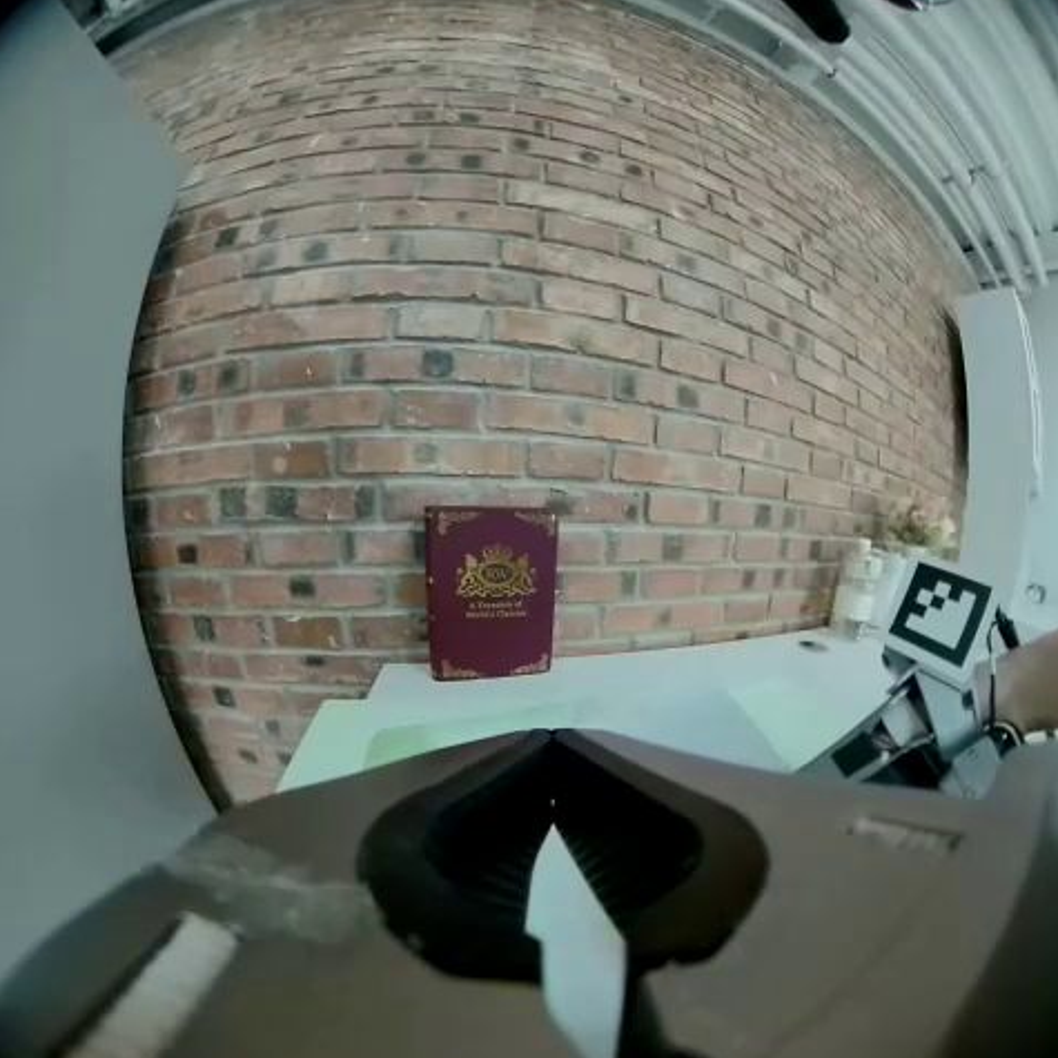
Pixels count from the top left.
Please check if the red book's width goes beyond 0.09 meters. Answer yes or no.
yes

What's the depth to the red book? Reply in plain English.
Close to 0.396 meters.

